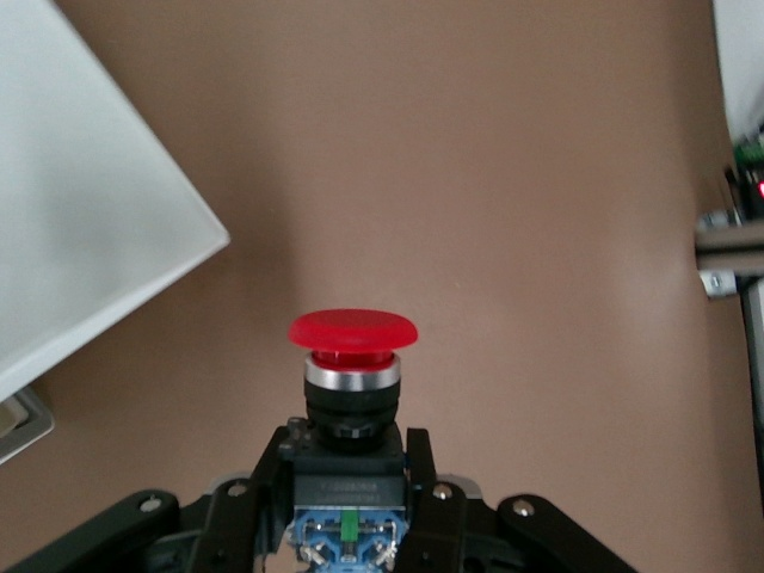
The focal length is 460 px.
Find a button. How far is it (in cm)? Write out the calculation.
Location: (351, 332)
Endpoints: (290, 339), (416, 339)
Apparent size = 416 - 290 = 126 px
True size ≈ 3.7 cm
Distance = focal length × true size / apparent size = 460 × 3.7 / 126 = 13.5 cm
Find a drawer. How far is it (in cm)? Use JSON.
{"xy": [82, 228], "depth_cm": 22.2}
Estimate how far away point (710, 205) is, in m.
0.425
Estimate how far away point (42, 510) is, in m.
0.352
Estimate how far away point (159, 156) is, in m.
0.227
